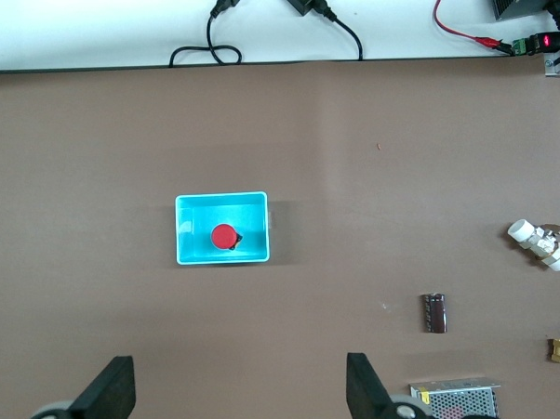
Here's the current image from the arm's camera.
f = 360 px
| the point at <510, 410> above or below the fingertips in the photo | below |
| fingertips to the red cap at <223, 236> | left 2.1 in, then up 0.6 in, then forward 15.2 in |
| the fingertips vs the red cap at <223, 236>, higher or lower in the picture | lower |
